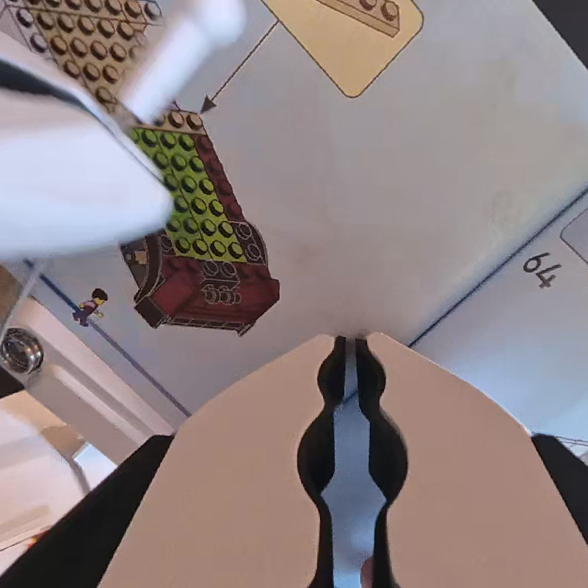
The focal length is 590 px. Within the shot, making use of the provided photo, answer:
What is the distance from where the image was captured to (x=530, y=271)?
0.129m

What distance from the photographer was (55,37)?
0.155 m

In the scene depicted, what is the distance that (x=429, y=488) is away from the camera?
0.081 meters

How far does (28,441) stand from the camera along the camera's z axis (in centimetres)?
29.9

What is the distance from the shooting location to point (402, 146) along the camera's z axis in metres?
0.136

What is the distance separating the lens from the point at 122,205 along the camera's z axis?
4.44 inches

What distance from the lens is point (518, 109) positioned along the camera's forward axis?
0.423ft

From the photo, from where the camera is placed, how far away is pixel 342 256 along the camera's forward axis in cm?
14.2
